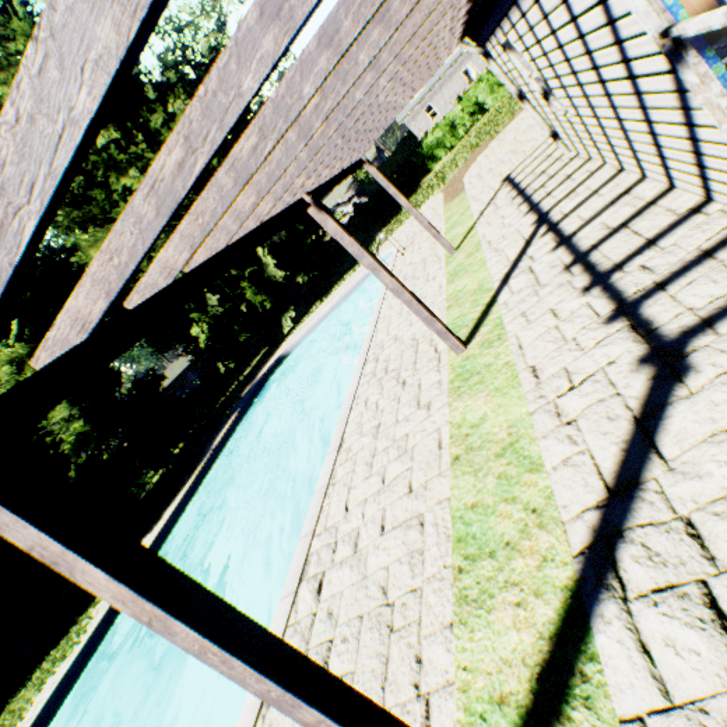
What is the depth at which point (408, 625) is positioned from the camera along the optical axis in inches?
145

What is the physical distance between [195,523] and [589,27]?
1691 cm

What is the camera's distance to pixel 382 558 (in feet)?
14.9

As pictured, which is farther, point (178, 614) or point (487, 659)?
point (487, 659)

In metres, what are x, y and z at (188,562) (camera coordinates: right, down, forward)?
(-5.73, 6.45, 15.11)

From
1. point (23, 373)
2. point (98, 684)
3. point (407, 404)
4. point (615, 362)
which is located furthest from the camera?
point (23, 373)

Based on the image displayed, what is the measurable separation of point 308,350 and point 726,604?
21622mm

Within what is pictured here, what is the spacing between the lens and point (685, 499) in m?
2.65

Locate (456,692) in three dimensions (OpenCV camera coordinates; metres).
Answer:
(0.59, 2.08, 3.00)

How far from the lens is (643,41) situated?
9.68 feet

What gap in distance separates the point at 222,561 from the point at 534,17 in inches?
665

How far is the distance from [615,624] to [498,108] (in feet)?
92.4

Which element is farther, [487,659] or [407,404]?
[407,404]

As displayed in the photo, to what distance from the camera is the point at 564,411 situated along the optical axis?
3924mm

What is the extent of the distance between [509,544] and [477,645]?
70 centimetres

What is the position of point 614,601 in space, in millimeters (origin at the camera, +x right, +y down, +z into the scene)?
(1402, 1317, 2597)

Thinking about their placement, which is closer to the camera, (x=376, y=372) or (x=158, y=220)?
(x=158, y=220)

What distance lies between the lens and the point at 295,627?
493cm

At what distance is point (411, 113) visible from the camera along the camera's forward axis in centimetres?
4538

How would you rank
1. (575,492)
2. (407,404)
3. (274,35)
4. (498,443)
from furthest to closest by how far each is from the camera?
(407,404) > (498,443) > (575,492) > (274,35)

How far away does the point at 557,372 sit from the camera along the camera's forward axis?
4.36 meters

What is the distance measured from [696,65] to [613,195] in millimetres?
3499

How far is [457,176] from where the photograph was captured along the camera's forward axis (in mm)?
18606
